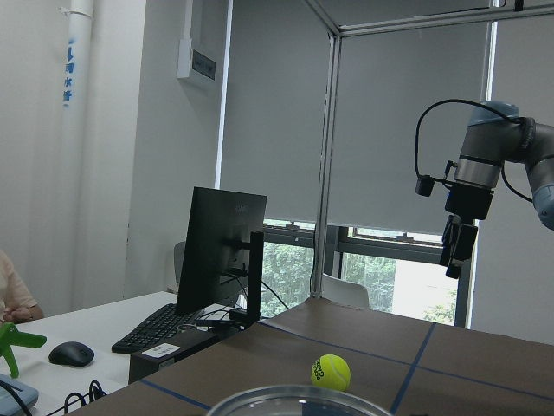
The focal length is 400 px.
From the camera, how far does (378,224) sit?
2.460 metres

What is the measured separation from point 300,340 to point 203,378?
0.982 ft

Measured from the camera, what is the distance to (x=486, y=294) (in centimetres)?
215.1

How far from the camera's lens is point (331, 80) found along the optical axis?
4.378 ft

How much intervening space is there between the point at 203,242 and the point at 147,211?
1420 millimetres

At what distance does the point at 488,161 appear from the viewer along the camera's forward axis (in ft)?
2.320

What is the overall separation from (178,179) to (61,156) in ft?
2.178

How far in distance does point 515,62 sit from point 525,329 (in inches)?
54.86

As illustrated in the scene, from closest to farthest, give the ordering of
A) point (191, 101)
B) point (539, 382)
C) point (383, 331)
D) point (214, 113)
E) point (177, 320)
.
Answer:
point (539, 382) → point (383, 331) → point (177, 320) → point (191, 101) → point (214, 113)

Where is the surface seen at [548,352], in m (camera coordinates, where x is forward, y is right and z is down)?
(1.017, 0.691, 0.363)

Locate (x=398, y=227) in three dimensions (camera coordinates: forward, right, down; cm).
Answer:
(241.2, 72.9, 10.7)

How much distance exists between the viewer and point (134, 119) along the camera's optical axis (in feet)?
7.158

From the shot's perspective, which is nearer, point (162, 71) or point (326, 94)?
point (326, 94)

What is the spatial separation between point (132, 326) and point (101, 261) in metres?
1.165

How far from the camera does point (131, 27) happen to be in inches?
86.38

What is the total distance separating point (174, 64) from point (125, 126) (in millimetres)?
510

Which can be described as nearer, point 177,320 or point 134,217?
point 177,320

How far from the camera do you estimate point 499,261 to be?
212.5cm

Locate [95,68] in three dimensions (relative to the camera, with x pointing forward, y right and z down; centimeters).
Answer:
(229.1, -103.5, -80.3)

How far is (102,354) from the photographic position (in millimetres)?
1015

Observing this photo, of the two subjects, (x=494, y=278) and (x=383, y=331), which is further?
(x=494, y=278)

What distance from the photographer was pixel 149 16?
86.67 inches

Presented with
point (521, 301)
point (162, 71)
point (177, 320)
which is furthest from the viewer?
point (162, 71)
